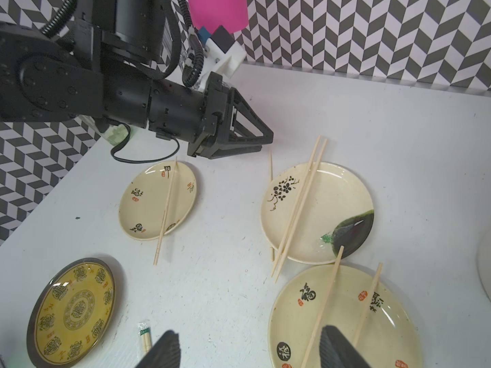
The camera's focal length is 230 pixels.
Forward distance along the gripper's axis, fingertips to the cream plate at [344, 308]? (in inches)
5.2 inches
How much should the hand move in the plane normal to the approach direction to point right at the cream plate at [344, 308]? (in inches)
right by 5.1 inches / down by 5.1 inches
